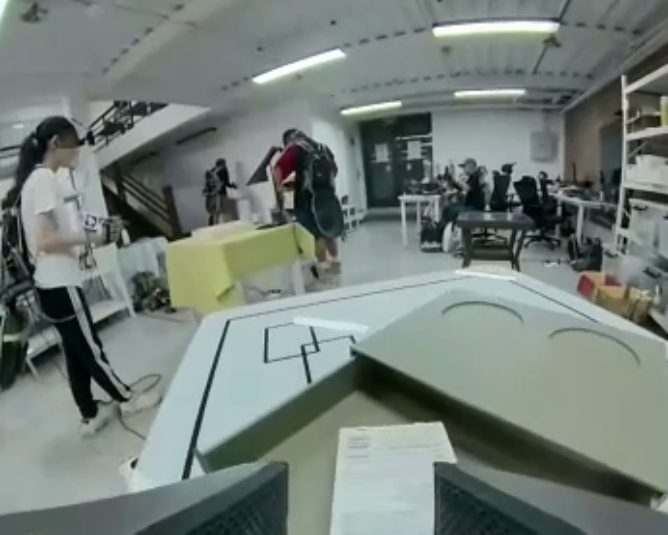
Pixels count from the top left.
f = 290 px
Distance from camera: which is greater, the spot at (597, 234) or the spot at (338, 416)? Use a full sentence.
In terms of distance to the camera, between the spot at (597, 234) and the spot at (338, 416) the larger belongs to the spot at (597, 234).
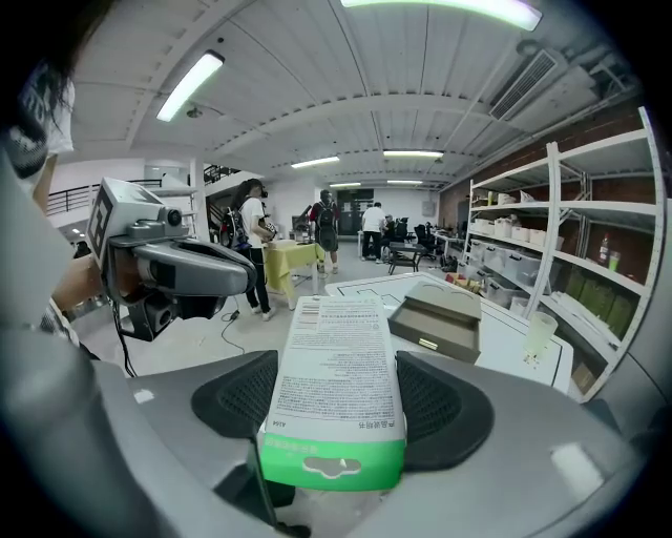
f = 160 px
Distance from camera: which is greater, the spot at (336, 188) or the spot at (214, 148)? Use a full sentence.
In terms of distance to the camera, between the spot at (336, 188) and the spot at (214, 148) the larger belongs to the spot at (336, 188).
